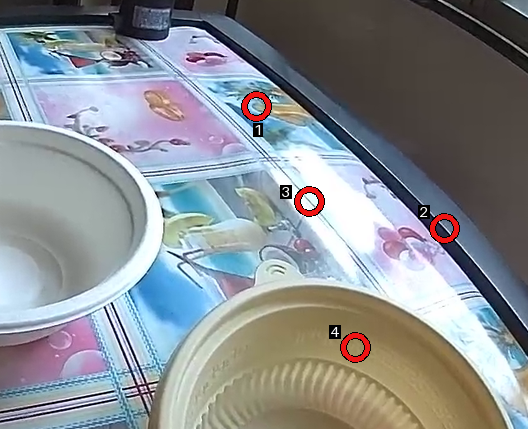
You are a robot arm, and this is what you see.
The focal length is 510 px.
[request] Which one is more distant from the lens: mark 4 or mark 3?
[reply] mark 3
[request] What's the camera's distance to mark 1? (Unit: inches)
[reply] 16.9 inches
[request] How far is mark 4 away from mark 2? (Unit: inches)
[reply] 7.7 inches
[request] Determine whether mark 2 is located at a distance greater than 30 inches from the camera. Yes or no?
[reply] no
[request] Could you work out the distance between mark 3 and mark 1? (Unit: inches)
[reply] 5.2 inches
